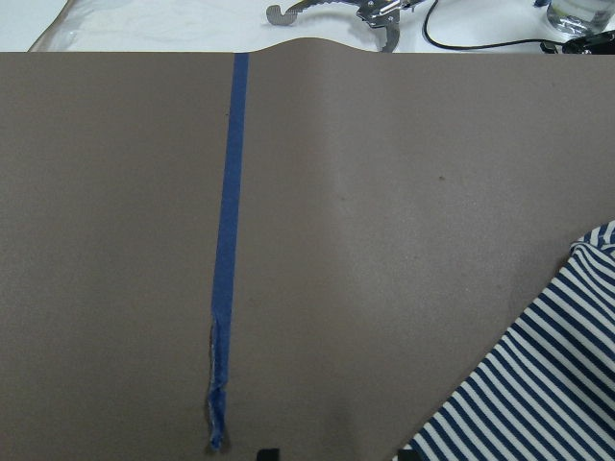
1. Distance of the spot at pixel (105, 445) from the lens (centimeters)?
17.9 centimeters.
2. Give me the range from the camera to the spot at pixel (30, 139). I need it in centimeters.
26.7 centimeters.
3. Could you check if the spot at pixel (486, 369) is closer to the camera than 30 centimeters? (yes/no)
Yes.
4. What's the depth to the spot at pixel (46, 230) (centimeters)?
23.3 centimeters.
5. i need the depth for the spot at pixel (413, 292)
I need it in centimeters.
21.9 centimeters.
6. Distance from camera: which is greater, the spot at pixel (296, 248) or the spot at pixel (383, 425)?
The spot at pixel (296, 248).
